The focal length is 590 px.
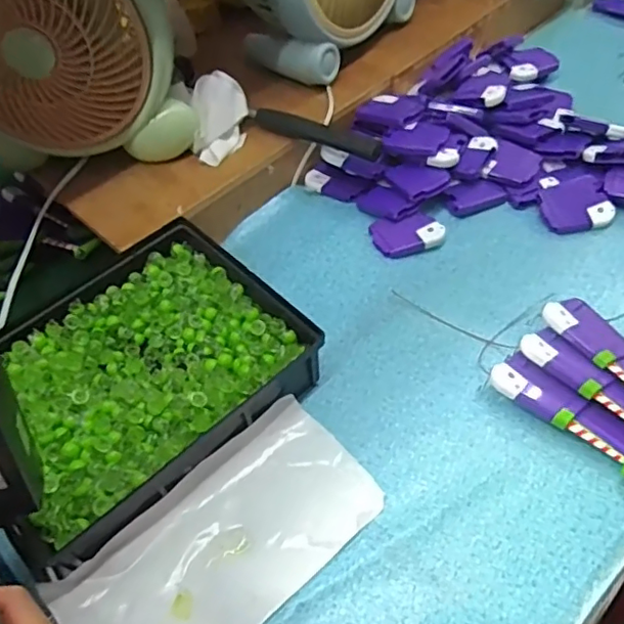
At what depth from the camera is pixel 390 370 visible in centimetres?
49.0

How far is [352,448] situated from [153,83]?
359mm

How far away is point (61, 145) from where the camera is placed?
56.5cm

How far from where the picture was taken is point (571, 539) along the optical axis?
1.307ft

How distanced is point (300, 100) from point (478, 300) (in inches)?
11.32

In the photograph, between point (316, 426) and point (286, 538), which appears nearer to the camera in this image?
point (286, 538)

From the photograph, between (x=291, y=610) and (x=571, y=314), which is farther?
(x=571, y=314)

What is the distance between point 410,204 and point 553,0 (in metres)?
0.452

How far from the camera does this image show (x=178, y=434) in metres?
0.429

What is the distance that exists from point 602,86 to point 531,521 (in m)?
0.560

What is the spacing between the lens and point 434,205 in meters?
0.601

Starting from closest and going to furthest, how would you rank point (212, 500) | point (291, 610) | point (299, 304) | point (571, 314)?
1. point (291, 610)
2. point (212, 500)
3. point (571, 314)
4. point (299, 304)

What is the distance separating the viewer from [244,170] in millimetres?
572

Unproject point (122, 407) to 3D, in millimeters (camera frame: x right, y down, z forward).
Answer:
(-144, 73, 447)

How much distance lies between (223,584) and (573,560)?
0.768 feet

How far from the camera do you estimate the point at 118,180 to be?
1.898 ft

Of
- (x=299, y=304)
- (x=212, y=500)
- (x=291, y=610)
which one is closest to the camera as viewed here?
(x=291, y=610)

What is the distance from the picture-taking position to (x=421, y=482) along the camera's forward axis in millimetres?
429

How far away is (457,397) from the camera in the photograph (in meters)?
0.470

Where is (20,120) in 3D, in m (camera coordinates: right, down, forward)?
(-0.270, -0.177, 0.553)

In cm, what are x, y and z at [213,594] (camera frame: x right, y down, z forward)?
(-6.6, 19.0, 39.3)

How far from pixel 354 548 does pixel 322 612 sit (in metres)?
0.045

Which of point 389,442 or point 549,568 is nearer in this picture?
point 549,568
